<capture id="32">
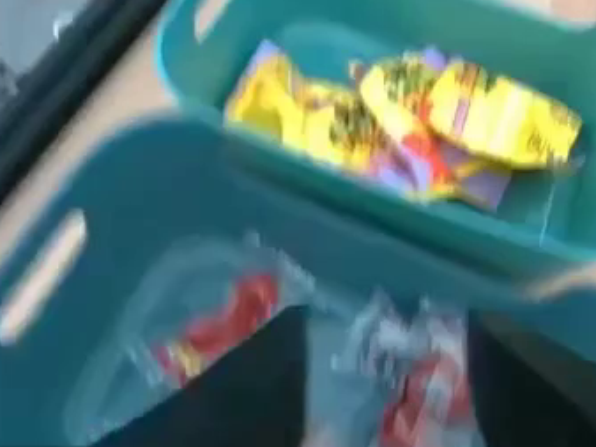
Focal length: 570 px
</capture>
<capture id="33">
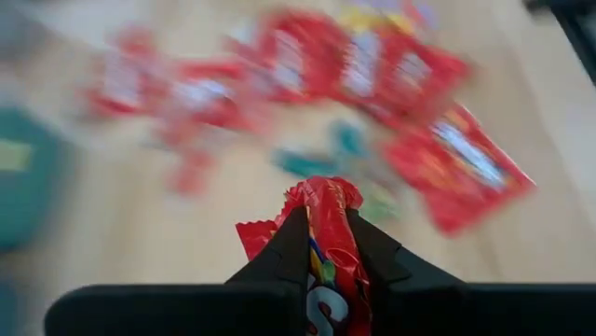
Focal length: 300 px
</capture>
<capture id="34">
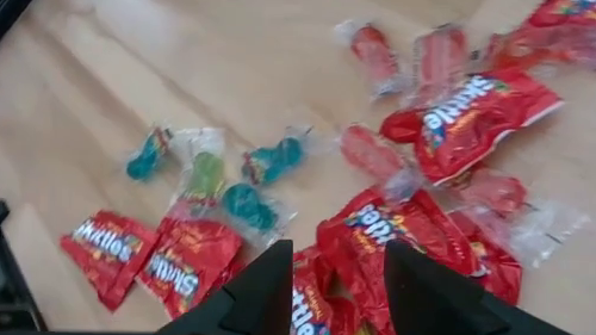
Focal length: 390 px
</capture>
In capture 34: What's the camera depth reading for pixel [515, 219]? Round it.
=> Maybe 0.20 m.
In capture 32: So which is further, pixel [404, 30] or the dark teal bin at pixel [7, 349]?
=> Pixel [404, 30], by depth.
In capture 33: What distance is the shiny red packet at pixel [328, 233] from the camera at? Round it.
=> I'd say 0.09 m.
